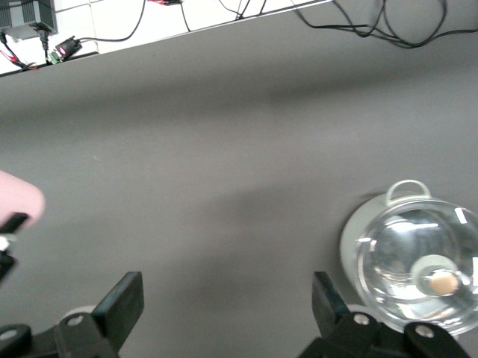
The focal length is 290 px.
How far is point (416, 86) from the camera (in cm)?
60.2
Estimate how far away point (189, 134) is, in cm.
68.0
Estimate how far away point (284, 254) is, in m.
0.660
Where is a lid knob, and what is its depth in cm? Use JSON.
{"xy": [445, 282], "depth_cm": 43.0}
